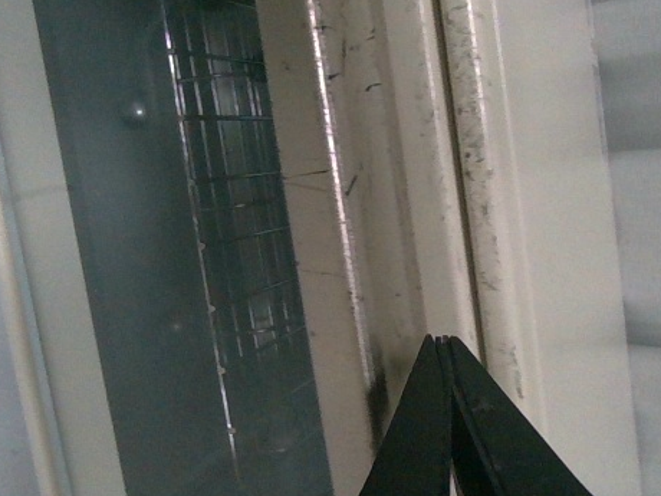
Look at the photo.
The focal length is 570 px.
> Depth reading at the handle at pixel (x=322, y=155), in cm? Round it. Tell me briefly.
Approximately 9 centimeters.
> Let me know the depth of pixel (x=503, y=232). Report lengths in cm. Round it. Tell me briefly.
Depth: 11 centimeters.
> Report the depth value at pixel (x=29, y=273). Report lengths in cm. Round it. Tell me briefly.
About 20 centimeters.
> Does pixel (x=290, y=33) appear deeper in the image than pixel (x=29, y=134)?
No
